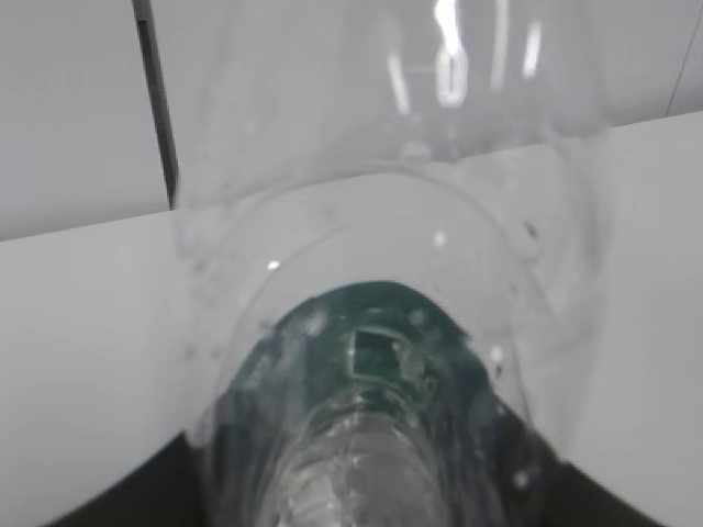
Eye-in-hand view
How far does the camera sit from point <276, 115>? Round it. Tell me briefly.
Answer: Close to 30 cm.
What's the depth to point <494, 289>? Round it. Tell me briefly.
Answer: Maybe 24 cm.
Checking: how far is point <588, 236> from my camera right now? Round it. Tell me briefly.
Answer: The depth is 28 cm.
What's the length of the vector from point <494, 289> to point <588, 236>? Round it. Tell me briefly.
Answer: About 7 cm apart.
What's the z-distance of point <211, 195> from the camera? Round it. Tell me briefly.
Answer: Its depth is about 29 cm.
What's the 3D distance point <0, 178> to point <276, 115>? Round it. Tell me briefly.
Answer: Roughly 14 cm in a straight line.
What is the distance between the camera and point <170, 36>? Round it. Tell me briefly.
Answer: 25 cm.
